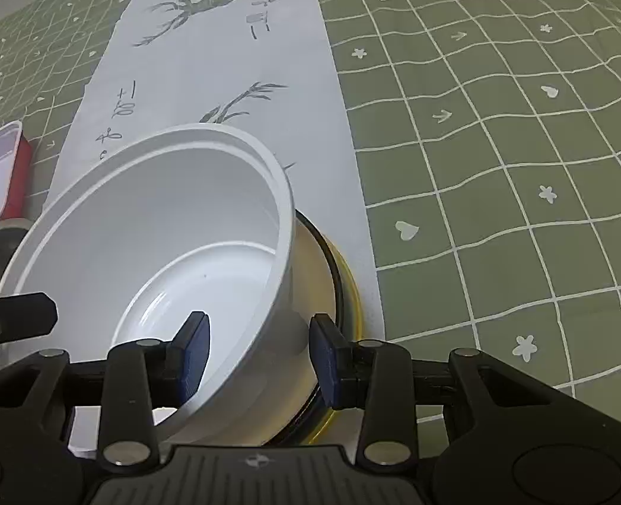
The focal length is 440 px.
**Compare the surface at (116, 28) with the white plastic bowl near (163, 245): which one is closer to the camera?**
the white plastic bowl near (163, 245)

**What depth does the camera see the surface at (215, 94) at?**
39.1 centimeters

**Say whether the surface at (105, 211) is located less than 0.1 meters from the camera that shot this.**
no

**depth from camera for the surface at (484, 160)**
28.5 centimeters

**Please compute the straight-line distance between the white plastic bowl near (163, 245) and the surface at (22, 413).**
11.4 centimeters

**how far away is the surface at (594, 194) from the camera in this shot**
24.9 centimeters

